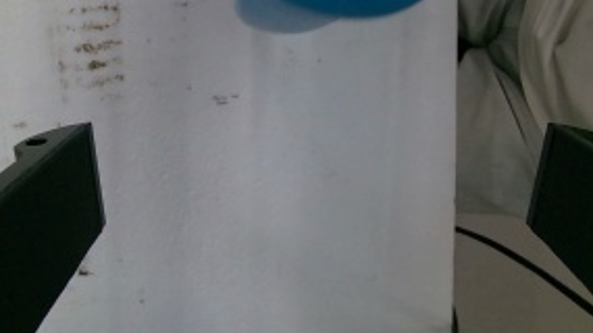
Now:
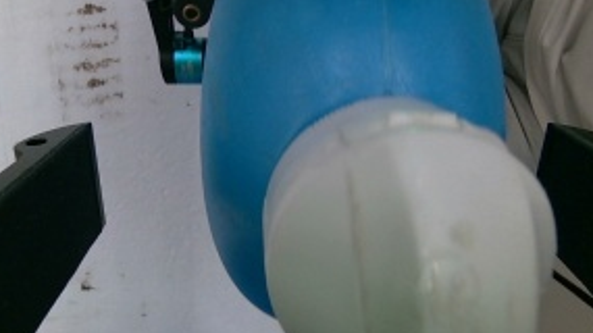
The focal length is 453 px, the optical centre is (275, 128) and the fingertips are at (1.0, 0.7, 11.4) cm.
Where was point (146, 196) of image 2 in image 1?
[146, 180]
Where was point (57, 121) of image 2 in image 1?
[56, 104]
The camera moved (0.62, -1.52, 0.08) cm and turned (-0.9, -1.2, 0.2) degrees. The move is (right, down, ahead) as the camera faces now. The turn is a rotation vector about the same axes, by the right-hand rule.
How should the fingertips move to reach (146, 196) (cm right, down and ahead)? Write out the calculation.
Same point in image 1: (146, 180)
Lens distortion: small
Corrected for the turn = (146, 180) rotated by (0.9, 1.2, -0.2) degrees = (157, 173)
Parallax in y = 173 - 196 = -23 px
Pixels from centre = 173 - 128 = 45 px
Depth = (focal length * move down - pixels from centre * move ahead) / parallax = (453 * (-1.52) - 45 * 0.08) / (-23) = (-688.56 - 3.6) / (-23) = -692.16 / (-23) = 30.1 cm
Right of the camera = (x - centre x) * depth / focal length = (146 - 275) * 30.1 / 453 = -8.6 cm
Down from the camera = (y - centre y) * depth / focal length = (196 - 128) * 30.1 / 453 = 4.5 cm
Offset = (right, down, depth) - fingertips = (-8.6, 4.5, 30.1) - (1.0, 0.7, 11.4) = (-9.6, 3.8, 18.7) cm
Between the fingers? no
